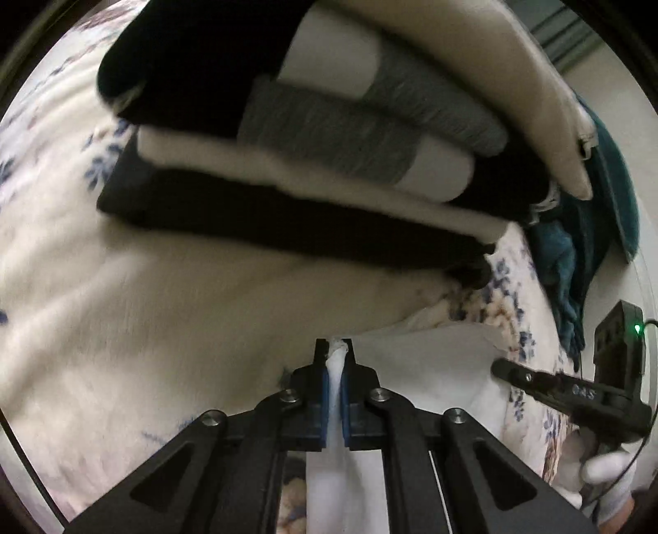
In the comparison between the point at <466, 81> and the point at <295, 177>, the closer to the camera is the point at <466, 81>.
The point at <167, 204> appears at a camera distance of 11.3 cm.
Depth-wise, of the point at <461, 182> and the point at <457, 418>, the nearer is the point at <457, 418>.
